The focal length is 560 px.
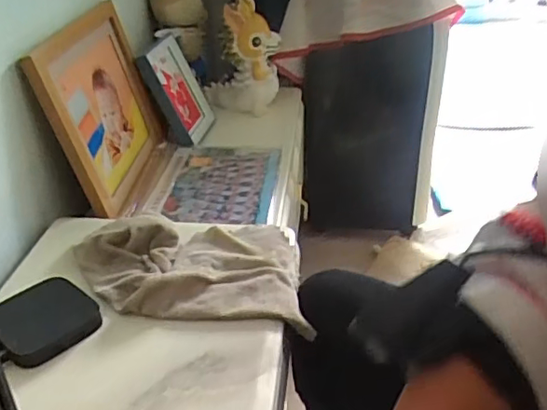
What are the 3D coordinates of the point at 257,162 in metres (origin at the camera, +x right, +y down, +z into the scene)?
(-0.030, -0.072, 0.985)

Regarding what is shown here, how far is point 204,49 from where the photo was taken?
123.5 cm

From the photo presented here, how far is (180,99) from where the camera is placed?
1078mm

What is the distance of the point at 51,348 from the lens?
528mm

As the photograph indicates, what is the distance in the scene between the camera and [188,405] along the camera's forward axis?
0.482 metres

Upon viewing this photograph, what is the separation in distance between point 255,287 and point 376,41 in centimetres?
80.9

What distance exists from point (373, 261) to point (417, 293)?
110.3 centimetres

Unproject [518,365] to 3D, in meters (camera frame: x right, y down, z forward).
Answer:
(0.137, 0.091, 0.327)

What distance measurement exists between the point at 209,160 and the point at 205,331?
1.561 ft

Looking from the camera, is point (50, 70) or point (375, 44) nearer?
point (50, 70)

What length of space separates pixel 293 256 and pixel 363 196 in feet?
2.851

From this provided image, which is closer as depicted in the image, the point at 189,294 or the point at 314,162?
the point at 189,294

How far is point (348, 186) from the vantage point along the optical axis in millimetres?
1516

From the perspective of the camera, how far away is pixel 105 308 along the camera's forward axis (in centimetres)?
58.6

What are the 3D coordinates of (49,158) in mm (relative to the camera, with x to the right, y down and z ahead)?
(-305, -62, 750)

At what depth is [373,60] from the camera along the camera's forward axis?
129.6cm

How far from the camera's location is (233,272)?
0.638 metres

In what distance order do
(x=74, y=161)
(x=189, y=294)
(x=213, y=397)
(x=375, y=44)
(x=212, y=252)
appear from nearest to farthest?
(x=213, y=397) < (x=189, y=294) < (x=212, y=252) < (x=74, y=161) < (x=375, y=44)

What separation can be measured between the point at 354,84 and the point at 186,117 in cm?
46.1

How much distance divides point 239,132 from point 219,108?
81mm

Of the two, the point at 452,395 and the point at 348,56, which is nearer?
the point at 452,395

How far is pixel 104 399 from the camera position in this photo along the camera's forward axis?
0.478m

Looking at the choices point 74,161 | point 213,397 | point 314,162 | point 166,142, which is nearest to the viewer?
point 213,397
